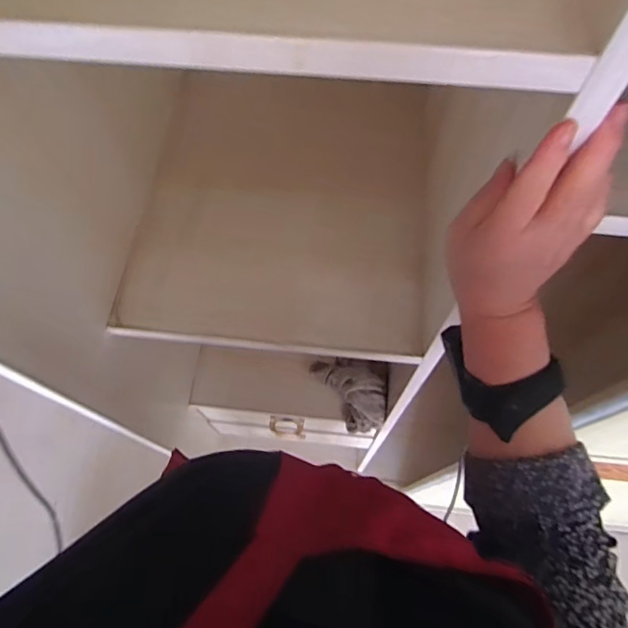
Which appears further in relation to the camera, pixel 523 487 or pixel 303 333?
pixel 303 333

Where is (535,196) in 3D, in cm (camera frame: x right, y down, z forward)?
(12.2, -6.5, 26.8)

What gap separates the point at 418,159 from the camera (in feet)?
2.337

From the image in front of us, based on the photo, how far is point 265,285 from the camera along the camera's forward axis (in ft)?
2.302

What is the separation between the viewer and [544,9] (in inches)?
9.26

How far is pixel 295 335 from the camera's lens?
0.665m

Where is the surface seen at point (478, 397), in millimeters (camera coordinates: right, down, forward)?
(125, 64, 370)

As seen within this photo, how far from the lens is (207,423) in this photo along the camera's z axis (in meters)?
1.151

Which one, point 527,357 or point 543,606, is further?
point 527,357

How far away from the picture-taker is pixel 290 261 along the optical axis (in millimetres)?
719

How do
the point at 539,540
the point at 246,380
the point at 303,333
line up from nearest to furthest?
the point at 539,540
the point at 303,333
the point at 246,380

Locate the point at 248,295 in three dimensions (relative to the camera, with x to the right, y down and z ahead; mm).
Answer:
(-94, -27, 696)

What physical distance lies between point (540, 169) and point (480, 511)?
10.64 inches

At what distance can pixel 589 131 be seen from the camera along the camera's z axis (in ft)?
0.808

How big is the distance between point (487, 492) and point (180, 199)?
0.540 m

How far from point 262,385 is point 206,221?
0.574 meters

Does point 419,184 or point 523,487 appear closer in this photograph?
point 523,487

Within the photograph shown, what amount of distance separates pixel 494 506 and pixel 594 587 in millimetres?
76

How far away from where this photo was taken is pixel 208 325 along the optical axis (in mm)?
665

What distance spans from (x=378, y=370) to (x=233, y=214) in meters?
0.464

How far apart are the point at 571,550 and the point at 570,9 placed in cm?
33.3

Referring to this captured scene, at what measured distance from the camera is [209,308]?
0.676 m

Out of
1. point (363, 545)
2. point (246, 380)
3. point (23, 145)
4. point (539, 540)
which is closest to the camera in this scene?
point (363, 545)
